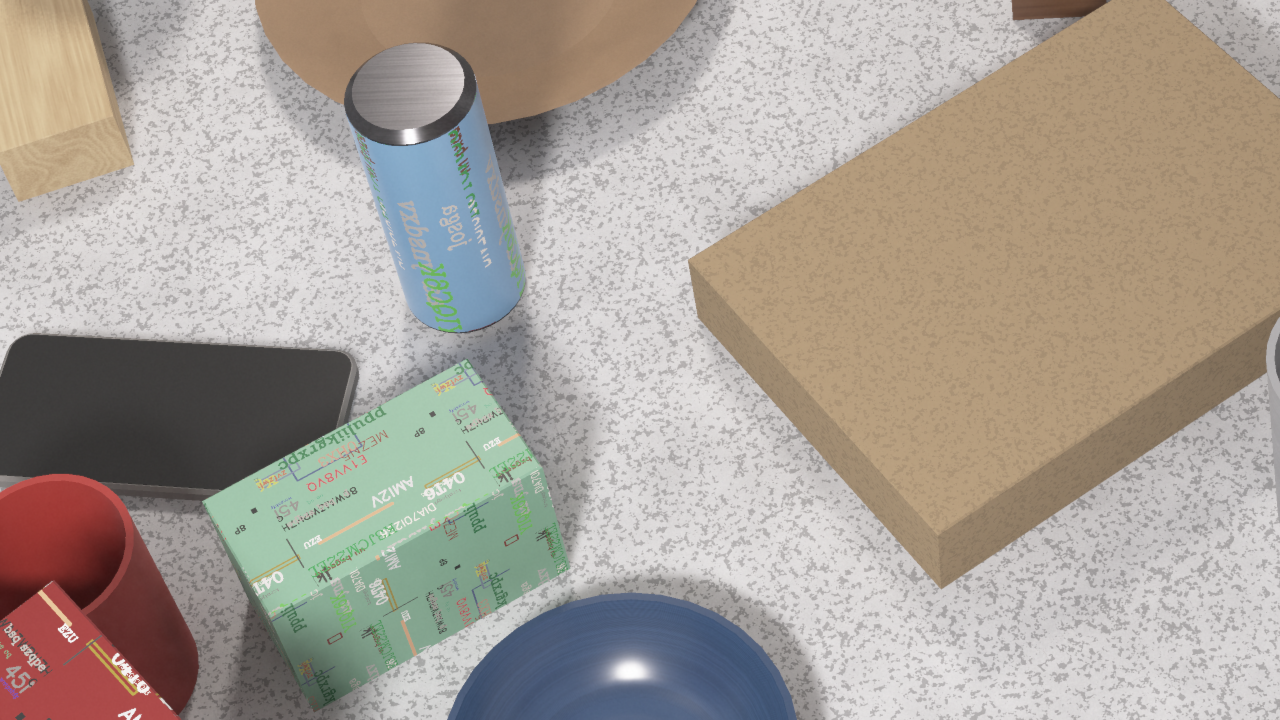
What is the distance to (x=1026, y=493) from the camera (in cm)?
104.0

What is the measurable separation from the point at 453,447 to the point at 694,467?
4.68 inches

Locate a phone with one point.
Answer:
[163,410]

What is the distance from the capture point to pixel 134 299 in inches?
46.75

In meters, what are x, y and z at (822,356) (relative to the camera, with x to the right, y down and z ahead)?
(0.073, -0.001, 1.073)

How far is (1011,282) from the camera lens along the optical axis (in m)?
1.08

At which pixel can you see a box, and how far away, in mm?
(391, 533), 1009 mm

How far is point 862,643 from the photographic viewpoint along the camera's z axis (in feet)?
3.43

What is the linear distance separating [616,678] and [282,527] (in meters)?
0.14

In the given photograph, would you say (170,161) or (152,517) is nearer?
(152,517)

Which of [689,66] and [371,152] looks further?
[689,66]

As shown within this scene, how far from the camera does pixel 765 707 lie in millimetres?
1010

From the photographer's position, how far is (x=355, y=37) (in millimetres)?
1253

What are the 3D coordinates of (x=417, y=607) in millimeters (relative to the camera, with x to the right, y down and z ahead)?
(-86, 96, 1041)

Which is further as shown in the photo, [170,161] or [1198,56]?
[170,161]

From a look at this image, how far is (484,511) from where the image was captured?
3.343 ft

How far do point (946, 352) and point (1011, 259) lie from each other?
5.2cm

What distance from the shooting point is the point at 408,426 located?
1036mm

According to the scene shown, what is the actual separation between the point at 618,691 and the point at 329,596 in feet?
0.39
